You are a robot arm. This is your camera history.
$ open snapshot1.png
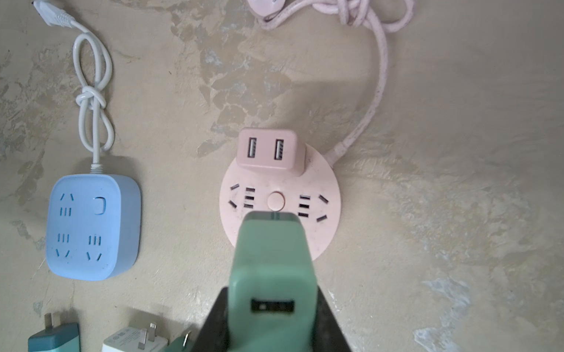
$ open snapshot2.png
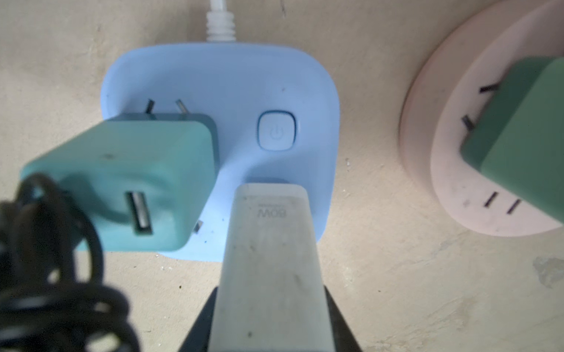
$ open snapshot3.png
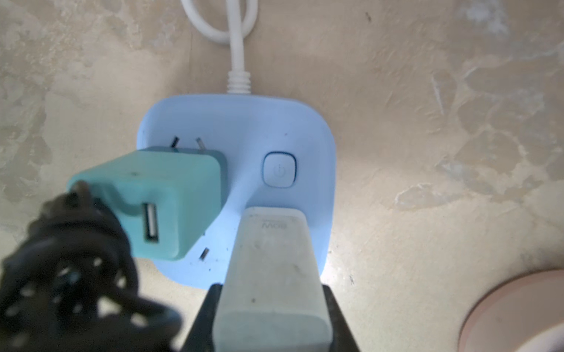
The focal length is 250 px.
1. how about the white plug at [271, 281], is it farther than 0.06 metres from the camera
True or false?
True.
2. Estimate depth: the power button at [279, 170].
0.12 metres.
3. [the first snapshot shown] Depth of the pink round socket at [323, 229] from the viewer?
0.19 metres.
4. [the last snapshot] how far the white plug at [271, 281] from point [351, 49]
0.11 metres.
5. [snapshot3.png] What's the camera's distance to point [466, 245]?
0.15 metres.
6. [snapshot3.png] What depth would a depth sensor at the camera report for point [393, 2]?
0.12 metres.
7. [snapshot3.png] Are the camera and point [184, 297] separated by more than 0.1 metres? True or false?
True.
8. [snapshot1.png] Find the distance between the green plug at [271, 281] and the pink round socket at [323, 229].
0.13 metres.
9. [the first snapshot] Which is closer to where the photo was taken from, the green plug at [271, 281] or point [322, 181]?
The green plug at [271, 281].
